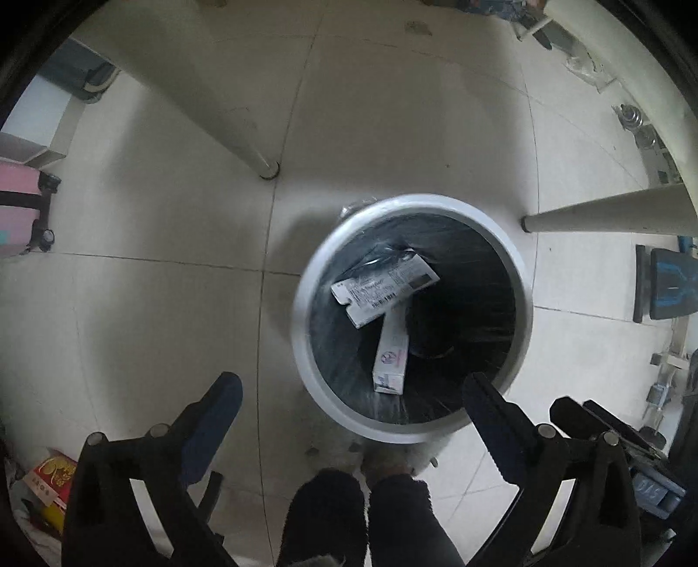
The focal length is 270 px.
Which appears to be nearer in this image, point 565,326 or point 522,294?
point 522,294

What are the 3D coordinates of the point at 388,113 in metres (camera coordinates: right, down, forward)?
(0.079, -0.377, 0.458)

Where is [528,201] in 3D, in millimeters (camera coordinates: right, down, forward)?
(420, -222, 503)

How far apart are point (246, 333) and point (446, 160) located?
0.532 metres

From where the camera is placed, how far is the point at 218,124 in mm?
216

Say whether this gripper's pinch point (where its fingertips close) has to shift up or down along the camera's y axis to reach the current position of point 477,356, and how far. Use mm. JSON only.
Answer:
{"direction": "down", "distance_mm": 42}

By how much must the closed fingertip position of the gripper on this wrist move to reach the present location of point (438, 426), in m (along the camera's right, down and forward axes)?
(0.091, 0.100, 0.113)

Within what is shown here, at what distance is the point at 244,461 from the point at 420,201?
65.3 cm

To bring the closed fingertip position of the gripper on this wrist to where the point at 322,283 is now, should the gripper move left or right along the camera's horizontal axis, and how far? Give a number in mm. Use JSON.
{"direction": "left", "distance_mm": 26}

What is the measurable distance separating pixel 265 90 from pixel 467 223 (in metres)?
0.512

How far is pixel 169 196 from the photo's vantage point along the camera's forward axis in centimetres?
44.2

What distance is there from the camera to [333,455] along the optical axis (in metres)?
0.461

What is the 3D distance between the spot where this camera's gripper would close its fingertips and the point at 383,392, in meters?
0.199

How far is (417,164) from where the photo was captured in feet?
1.561

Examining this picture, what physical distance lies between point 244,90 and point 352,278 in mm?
487

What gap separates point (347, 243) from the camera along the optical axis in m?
0.242

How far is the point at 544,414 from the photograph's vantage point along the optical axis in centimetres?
58.9

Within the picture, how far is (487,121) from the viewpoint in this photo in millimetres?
473

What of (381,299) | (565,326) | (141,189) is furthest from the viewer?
(565,326)

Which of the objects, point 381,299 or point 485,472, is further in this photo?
point 485,472

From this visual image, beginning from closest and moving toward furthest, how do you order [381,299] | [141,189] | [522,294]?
[522,294] → [381,299] → [141,189]

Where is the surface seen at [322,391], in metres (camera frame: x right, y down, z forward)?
(-0.027, 0.092, 0.247)

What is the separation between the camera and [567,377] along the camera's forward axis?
0.581 m

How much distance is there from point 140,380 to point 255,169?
553 mm

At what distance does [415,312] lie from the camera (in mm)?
431

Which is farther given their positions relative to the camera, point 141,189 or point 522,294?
point 141,189

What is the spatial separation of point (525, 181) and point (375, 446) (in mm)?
683
